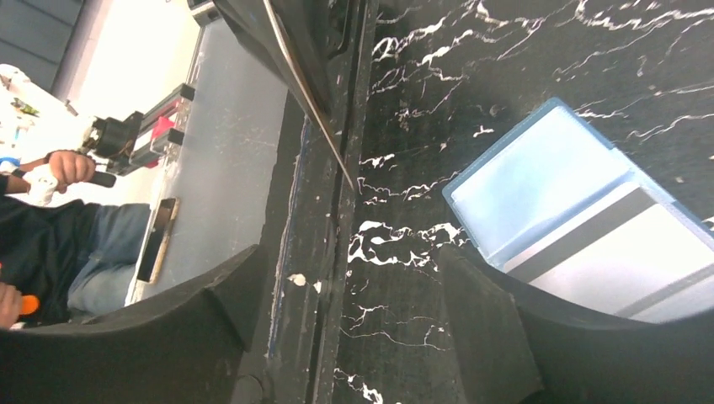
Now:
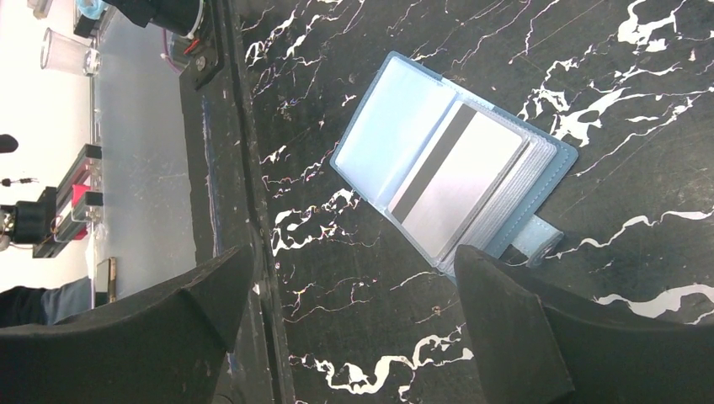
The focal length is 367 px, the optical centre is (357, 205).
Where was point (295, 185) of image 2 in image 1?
[393, 199]
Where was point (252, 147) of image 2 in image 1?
[351, 142]
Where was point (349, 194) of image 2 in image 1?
[454, 231]
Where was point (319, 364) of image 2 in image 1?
[367, 390]
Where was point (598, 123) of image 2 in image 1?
out of view
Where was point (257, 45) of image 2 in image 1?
[390, 41]
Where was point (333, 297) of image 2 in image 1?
[404, 330]
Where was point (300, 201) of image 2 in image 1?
[394, 218]
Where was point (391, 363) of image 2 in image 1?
out of view
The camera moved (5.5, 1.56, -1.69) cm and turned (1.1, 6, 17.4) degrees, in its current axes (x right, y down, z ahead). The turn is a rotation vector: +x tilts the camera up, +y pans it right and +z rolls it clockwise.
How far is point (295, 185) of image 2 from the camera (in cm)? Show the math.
Same point in image 1: (393, 199)
Lens distortion: small
Corrected for the turn = (393, 199) rotated by (-1.1, -6, -17.4) degrees = (353, 201)
Disparity in x = 353 − 295 = 58 px
Pixels from centre = 353 − 357 = -4 px
Depth = (focal length × move right − pixels from centre × move ahead) ÷ disparity = (367 × 5.5 − (-4) × (-1.69)) ÷ 58 = (2018.5 − 6.76) ÷ 58 = 2011.74 ÷ 58 = 34.7 cm
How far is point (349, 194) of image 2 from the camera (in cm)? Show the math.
Same point in image 1: (454, 231)
Lens distortion: small
Corrected for the turn = (454, 231) rotated by (-1.1, -6, -17.4) degrees = (419, 213)
Disparity in x = 419 − 349 = 70 px
Pixels from centre = 419 − 357 = 62 px
Depth = (focal length × move right − pixels from centre × move ahead) ÷ disparity = (367 × 5.5 − 62 × (-1.69)) ÷ 70 = (2018.5 − (-104.78)) ÷ 70 = 2123.28 ÷ 70 = 30.3 cm
